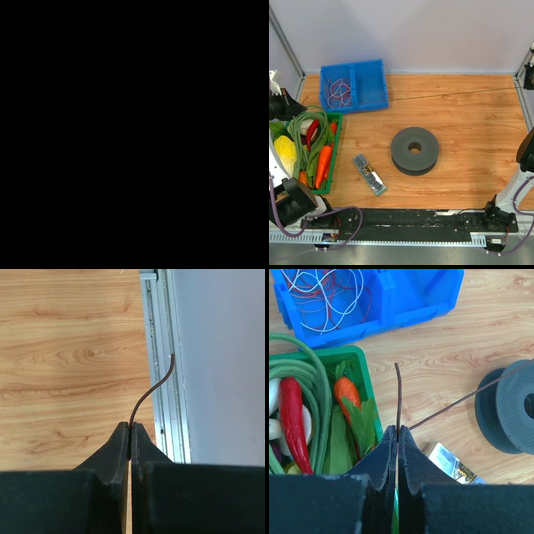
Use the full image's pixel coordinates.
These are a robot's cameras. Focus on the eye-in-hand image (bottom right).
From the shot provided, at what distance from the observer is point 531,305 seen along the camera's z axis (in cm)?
63.7

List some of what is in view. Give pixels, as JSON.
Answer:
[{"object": "short stub", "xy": [398, 393]}]

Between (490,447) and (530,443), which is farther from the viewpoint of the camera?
(490,447)

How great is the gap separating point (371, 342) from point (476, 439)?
29.6 cm

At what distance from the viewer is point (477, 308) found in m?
0.568

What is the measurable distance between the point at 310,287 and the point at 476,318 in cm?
36.5

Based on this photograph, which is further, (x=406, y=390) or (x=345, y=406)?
(x=406, y=390)

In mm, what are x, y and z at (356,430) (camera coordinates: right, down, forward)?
(-65, 41, 341)

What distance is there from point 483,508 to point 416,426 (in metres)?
0.429

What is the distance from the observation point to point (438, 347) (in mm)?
511

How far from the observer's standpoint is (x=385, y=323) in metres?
0.409

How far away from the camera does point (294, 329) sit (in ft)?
1.086

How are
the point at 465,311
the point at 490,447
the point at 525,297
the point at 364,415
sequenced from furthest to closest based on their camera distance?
the point at 525,297, the point at 465,311, the point at 490,447, the point at 364,415

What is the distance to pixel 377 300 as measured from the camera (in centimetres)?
38.8

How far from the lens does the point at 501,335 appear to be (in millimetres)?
581

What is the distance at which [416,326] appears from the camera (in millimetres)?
499

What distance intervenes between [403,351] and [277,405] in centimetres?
25.2

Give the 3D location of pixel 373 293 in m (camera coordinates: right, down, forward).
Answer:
(-0.046, -0.177, 0.390)
